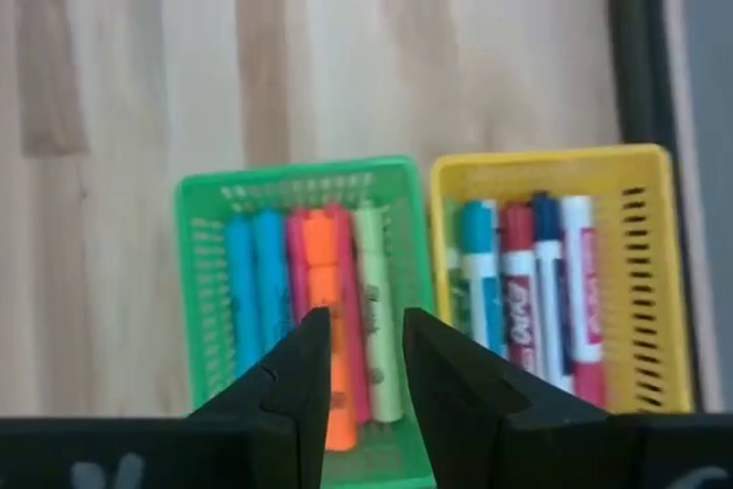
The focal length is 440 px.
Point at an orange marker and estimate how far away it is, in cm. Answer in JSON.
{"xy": [318, 224], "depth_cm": 22.7}
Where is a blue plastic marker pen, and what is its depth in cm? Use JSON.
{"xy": [239, 237], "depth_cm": 24.1}
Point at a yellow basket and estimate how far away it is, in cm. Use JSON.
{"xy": [619, 174], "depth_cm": 22.0}
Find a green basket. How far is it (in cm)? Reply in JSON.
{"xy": [387, 462], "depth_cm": 20.9}
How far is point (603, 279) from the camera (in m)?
0.242
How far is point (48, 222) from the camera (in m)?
0.257
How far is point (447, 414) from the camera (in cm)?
7.7
